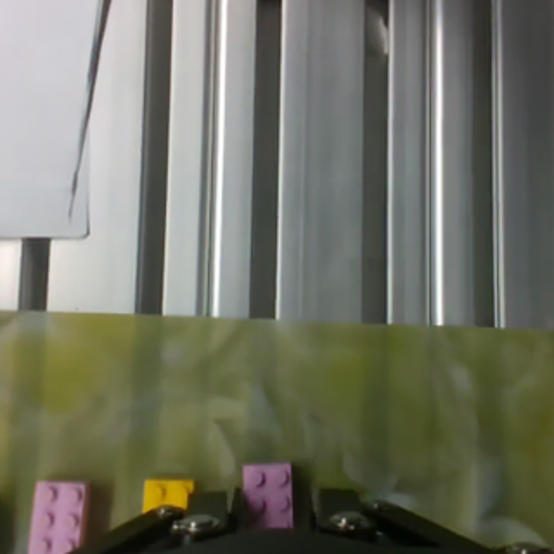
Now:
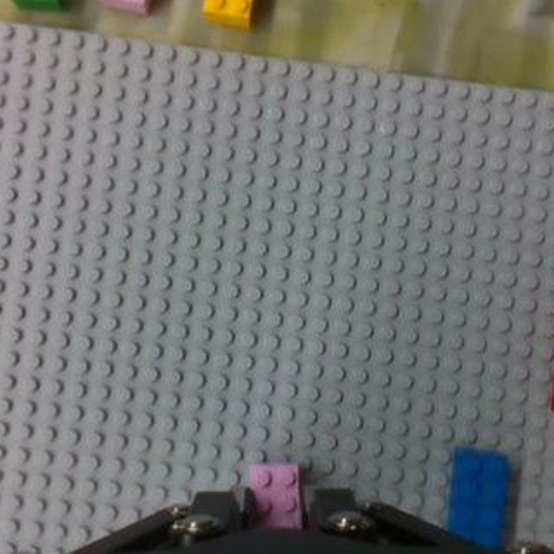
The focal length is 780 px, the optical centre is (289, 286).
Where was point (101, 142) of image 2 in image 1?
out of view
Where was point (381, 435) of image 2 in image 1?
out of view
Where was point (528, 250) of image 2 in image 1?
out of view
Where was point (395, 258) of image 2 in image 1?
out of view
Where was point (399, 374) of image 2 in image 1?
out of view
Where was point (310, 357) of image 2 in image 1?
out of view
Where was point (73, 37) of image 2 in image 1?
out of view
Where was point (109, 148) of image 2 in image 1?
out of view
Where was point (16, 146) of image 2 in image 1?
out of view
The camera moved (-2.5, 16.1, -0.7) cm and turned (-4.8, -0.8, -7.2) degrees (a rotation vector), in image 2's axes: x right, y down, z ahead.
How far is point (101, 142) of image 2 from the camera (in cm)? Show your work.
In image 1: out of view, so can't triangulate
Depth by eye ≈ 27.2 cm
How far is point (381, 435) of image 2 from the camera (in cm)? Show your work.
In image 1: out of view, so can't triangulate
Depth by eye ≈ 27.1 cm
